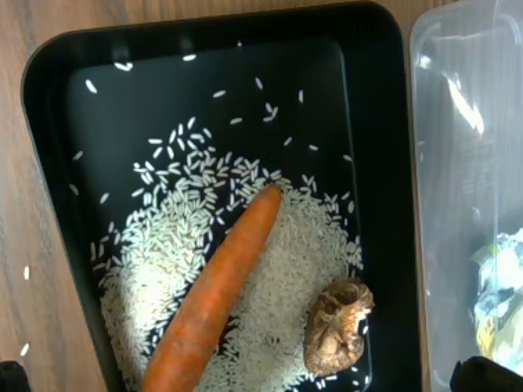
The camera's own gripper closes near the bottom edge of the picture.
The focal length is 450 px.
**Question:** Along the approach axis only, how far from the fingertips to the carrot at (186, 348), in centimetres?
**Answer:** 11.1 centimetres

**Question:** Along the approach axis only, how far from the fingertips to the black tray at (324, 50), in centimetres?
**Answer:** 20.5 centimetres

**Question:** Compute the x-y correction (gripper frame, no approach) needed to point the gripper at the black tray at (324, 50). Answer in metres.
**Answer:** right by 0.047 metres / up by 0.048 metres

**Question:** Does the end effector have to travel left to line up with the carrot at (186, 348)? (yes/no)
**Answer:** yes

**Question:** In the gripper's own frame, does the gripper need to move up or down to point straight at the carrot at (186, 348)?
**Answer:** down

